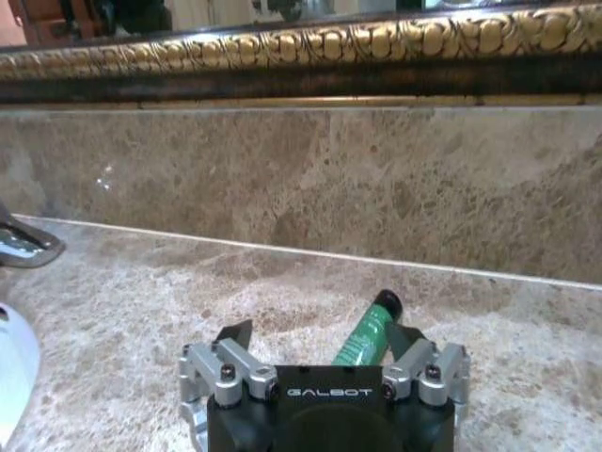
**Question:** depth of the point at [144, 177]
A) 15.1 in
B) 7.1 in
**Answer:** A

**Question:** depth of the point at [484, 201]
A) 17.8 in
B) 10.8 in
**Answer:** B

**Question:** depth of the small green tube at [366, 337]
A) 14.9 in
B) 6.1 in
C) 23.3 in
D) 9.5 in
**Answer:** D

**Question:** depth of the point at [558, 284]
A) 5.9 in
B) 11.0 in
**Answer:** B

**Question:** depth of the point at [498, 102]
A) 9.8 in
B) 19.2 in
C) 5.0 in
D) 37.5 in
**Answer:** A

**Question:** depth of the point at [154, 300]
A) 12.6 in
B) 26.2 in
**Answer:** A

